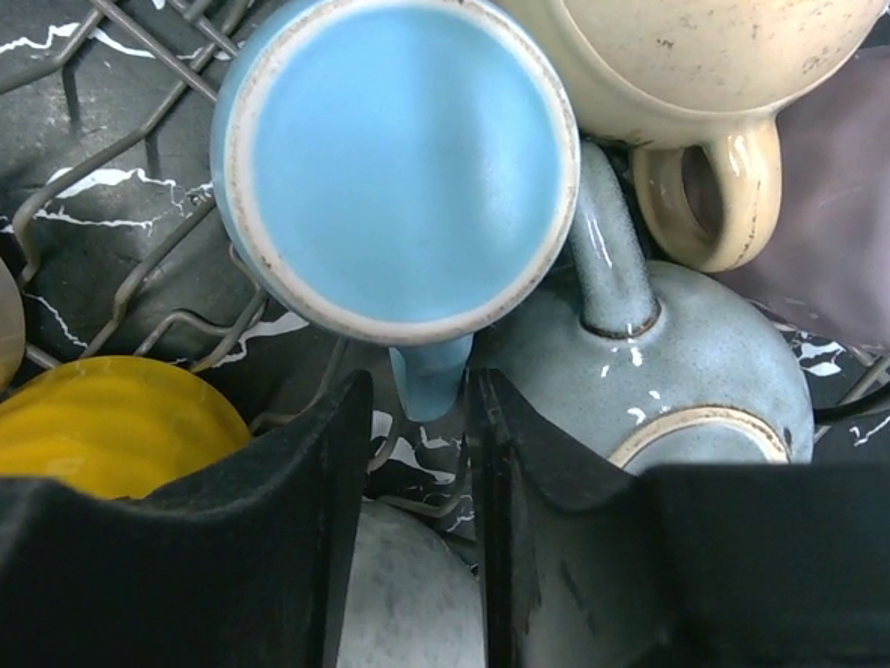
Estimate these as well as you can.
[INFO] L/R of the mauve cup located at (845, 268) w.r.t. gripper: Right
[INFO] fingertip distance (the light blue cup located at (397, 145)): 7.2 centimetres
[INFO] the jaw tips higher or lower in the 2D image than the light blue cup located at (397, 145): Lower
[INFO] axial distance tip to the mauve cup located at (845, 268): 1.7 centimetres
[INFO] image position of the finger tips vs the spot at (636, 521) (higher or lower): Higher
